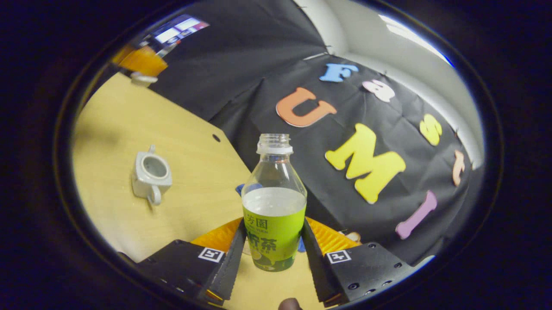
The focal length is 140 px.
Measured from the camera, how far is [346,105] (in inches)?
26.80

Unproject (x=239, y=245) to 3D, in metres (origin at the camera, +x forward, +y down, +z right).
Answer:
(0.091, 0.083, -0.032)

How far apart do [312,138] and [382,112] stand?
503mm

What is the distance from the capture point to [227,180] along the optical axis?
0.48 meters

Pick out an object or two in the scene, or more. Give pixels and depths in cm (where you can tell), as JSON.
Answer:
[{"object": "lid", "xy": [144, 79]}, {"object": "bottle", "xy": [274, 202], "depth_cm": 10.3}, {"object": "pot", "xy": [151, 173]}]

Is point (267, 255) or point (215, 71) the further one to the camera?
point (215, 71)

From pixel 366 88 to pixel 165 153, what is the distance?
1164mm

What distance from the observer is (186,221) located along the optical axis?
0.663ft

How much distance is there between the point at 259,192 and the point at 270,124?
68.2cm

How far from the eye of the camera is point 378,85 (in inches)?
26.89

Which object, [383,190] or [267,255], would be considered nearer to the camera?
[267,255]

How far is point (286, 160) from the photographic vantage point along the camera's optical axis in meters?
0.12

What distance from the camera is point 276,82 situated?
869mm

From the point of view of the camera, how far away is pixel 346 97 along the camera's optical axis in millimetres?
704

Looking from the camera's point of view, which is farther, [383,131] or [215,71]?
[215,71]

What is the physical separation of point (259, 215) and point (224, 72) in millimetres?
1053

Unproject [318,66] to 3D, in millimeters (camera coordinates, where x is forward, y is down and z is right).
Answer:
(882, -887, 351)

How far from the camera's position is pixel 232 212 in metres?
0.35
